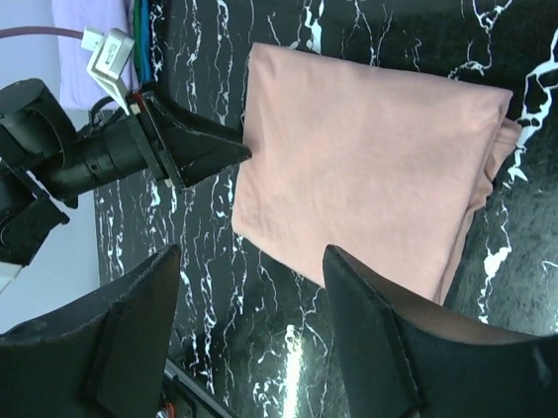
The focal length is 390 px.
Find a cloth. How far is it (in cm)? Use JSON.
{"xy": [375, 163], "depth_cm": 31.8}
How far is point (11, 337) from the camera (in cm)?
6.2
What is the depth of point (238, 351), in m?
0.55
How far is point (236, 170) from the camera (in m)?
0.48
